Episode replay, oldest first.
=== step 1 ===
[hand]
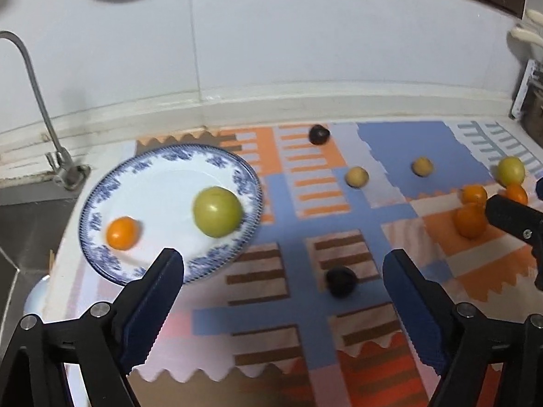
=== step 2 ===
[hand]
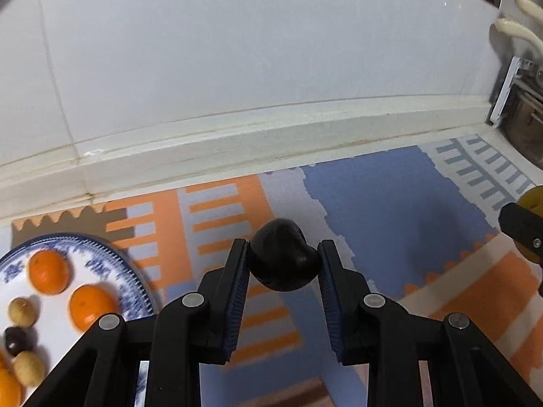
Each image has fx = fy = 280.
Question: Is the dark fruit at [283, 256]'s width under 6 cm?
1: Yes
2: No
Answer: 1

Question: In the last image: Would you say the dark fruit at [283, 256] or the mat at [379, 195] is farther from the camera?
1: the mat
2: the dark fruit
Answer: 1

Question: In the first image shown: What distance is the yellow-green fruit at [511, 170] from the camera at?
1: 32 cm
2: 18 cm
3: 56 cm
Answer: 1

